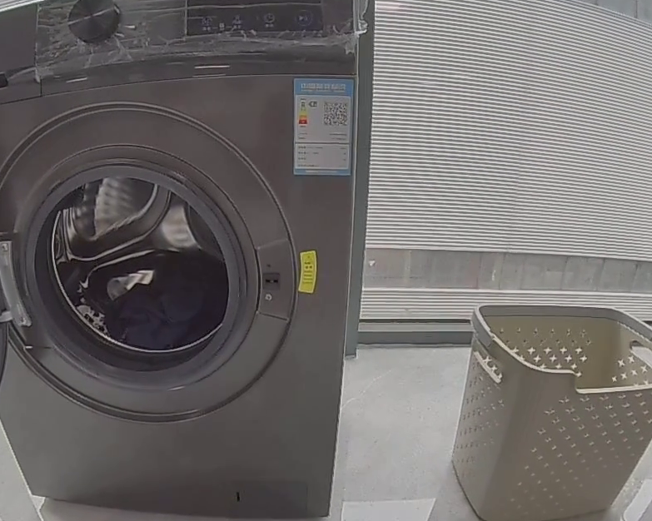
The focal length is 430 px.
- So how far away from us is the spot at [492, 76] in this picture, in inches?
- 48.7 in or so.
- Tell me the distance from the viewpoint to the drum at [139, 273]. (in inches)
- That's 23.8 in.
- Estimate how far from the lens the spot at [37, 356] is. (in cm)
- It's 56.6 cm away.
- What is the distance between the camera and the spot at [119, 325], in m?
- 0.614 m or so.
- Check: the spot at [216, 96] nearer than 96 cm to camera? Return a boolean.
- true
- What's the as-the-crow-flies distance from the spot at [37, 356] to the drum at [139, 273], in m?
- roughly 0.214 m
